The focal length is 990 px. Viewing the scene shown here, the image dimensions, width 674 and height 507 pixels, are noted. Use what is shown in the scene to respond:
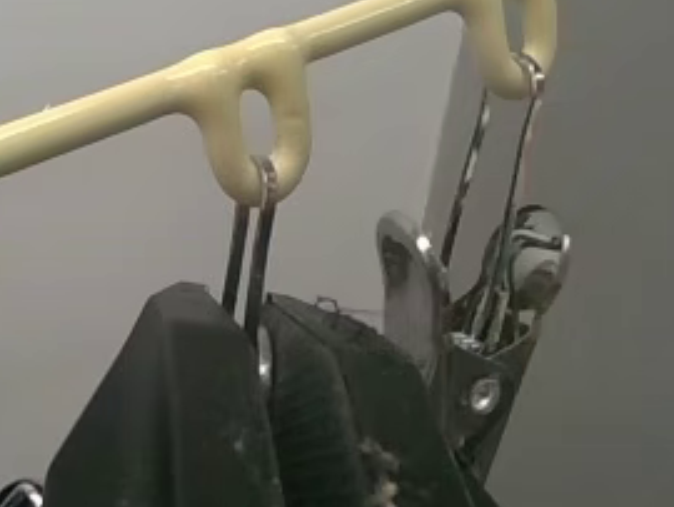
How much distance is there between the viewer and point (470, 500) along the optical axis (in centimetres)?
7.4

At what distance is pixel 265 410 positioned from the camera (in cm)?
7.6

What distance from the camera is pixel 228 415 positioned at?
0.238 feet

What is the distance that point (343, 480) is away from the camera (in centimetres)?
7.2

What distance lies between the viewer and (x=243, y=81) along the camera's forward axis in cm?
11.8

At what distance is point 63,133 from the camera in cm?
10.6

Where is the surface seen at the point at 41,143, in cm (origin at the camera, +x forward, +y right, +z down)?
(10.5, -3.2, -1.2)

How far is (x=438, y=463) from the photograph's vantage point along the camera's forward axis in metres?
0.075

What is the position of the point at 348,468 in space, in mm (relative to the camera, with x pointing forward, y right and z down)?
(73, 1, 16)

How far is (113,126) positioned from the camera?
10.9 centimetres

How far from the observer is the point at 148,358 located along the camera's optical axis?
78 millimetres
